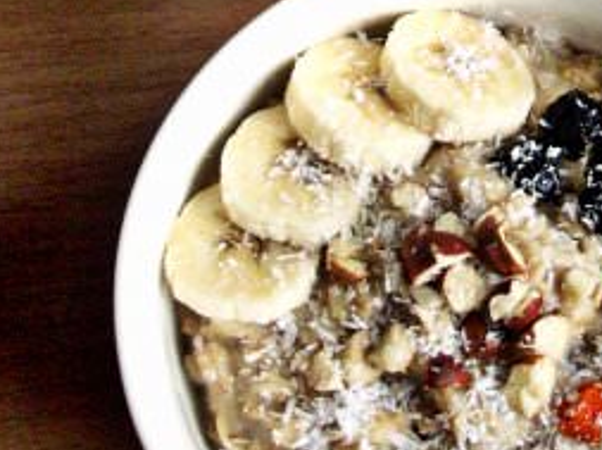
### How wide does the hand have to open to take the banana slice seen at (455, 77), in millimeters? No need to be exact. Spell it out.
Thirty-four millimetres

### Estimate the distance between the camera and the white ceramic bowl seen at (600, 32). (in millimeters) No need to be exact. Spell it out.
Four hundred eighty-six millimetres

